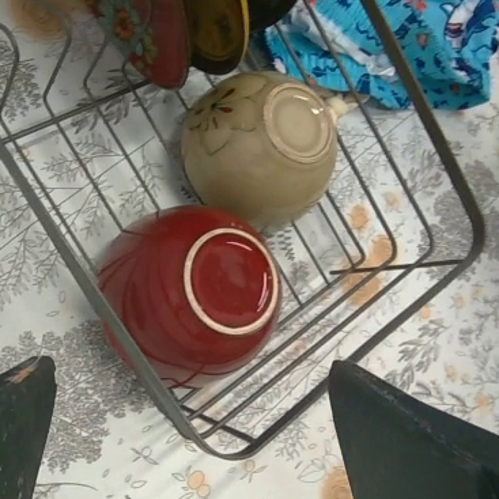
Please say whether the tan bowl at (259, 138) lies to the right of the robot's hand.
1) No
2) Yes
2)
